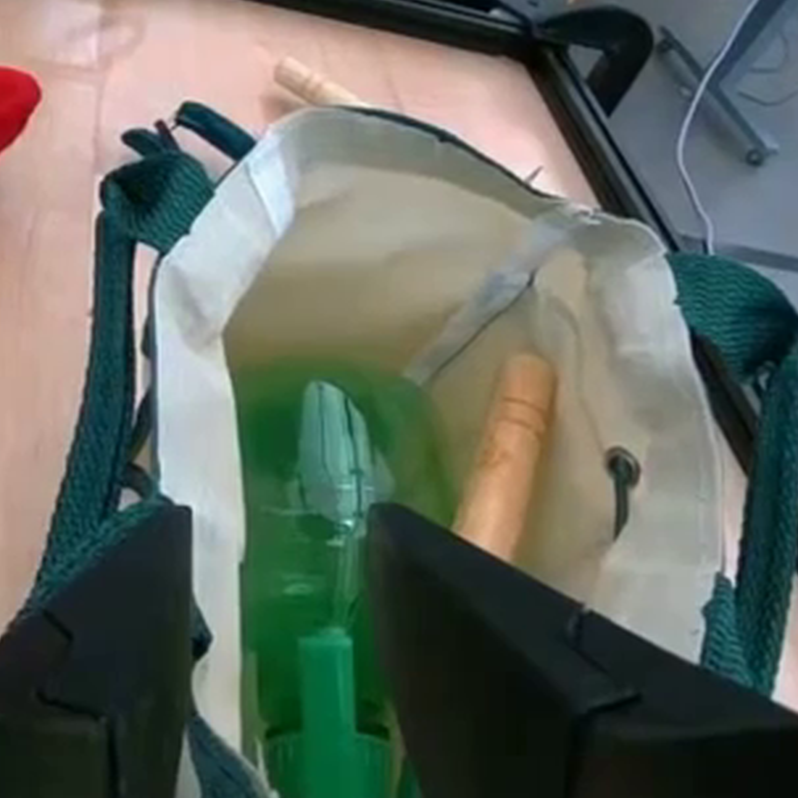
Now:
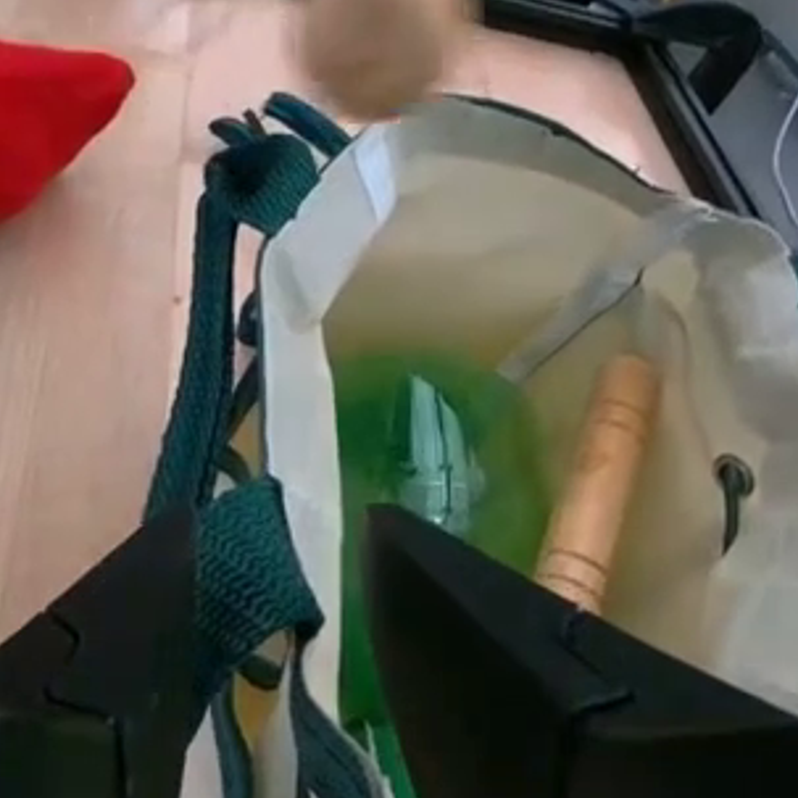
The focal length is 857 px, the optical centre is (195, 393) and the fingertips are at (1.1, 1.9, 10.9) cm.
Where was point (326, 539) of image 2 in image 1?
[223, 552]
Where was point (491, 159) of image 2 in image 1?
[384, 167]
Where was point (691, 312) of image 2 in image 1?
[581, 310]
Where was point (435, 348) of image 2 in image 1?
[342, 355]
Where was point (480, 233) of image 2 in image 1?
[379, 239]
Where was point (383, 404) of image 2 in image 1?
[293, 411]
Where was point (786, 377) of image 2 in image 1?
[663, 371]
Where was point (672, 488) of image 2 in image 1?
[568, 482]
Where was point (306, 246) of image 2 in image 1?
[201, 261]
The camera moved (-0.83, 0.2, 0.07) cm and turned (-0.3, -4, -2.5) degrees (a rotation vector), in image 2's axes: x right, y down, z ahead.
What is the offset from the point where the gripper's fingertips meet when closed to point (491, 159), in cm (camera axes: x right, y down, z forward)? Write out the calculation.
Match in image 1: (384, 167)
Lens distortion: small
Corrected for the turn = (384, 167) rotated by (0.3, 4, 2.5) degrees = (458, 168)
Shift in x = 458 - 491 = -33 px
Pixels from centre = 458 - 195 = 263 px
Depth = (focal length × move right - pixels from centre × move ahead) / shift = (857 × (-0.83) - 263 × 0.07) / (-33) = (-711.31 - 18.41) / (-33) = -729.72 / (-33) = 22.1 cm
Right of the camera = (x - centre x) × depth / focal length = (491 - 195) × 22.1 / 857 = 7.6 cm
Down from the camera = (y - centre y) × depth / focal length = (159 - 393) × 22.1 / 857 = -6.0 cm
From the fingertips = (right, down, depth) - fingertips = (7.6, -6.0, 22.1) - (1.1, 1.9, 10.9) = (6.5, -7.9, 11.2) cm
Between the fingers? no
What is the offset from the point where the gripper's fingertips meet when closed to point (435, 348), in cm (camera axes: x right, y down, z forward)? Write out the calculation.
Match in image 1: (342, 355)
Lens distortion: small
Corrected for the turn = (342, 355) rotated by (0.3, 4, 2.5) degrees = (406, 358)
Shift in x = 406 - 435 = -29 px
Pixels from centre = 406 - 195 = 211 px
Depth = (focal length × move right - pixels from centre × move ahead) / shift = (857 × (-0.83) - 211 × 0.07) / (-29) = (-711.31 - 14.77) / (-29) = -726.08 / (-29) = 25.0 cm
Right of the camera = (x - centre x) × depth / focal length = (435 - 195) × 25.0 / 857 = 7.0 cm
Down from the camera = (y - centre y) × depth / focal length = (348 - 393) × 25.0 / 857 = -1.3 cm
From the fingertips = (right, down, depth) - fingertips = (7.0, -1.3, 25.0) - (1.1, 1.9, 10.9) = (5.9, -3.2, 14.1) cm
Between the fingers? no
